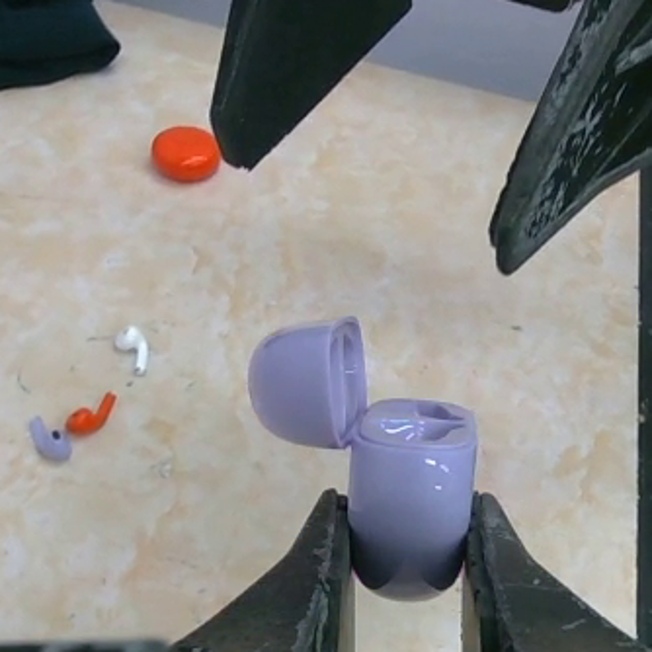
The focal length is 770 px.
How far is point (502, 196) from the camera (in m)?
0.124
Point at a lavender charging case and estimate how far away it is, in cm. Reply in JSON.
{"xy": [410, 448], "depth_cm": 11.4}
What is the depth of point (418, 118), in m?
0.643
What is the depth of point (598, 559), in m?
0.422
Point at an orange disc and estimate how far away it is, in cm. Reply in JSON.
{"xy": [186, 151], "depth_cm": 54.3}
